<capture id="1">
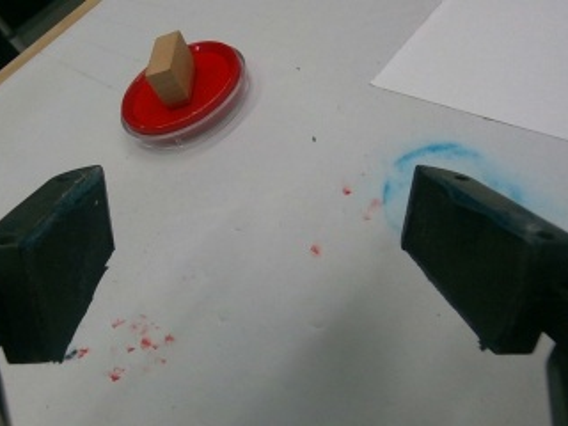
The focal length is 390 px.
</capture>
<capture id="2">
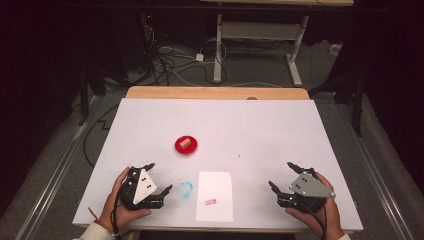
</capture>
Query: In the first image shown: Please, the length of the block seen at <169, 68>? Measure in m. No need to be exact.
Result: 0.04 meters
